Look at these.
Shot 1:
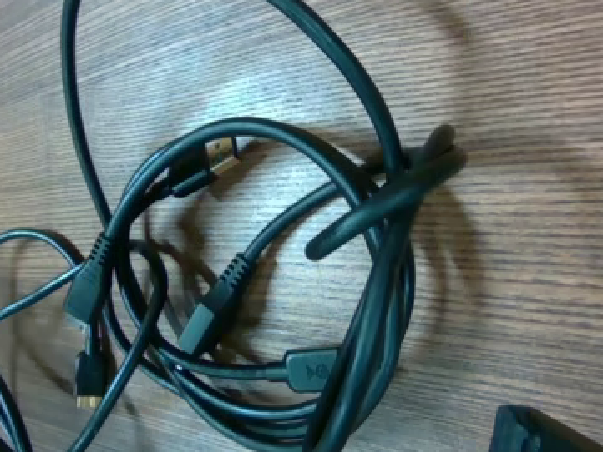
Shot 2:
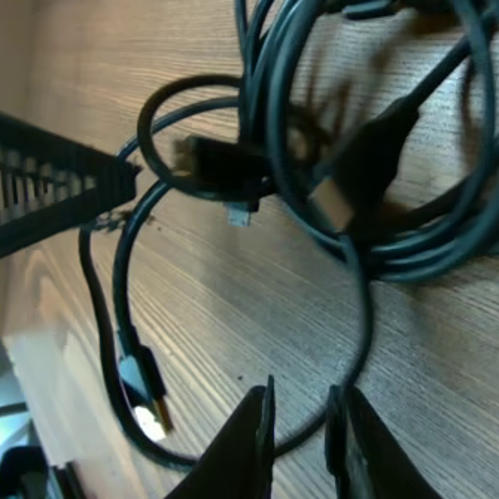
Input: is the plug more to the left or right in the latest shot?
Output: right
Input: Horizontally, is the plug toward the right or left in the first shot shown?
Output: left
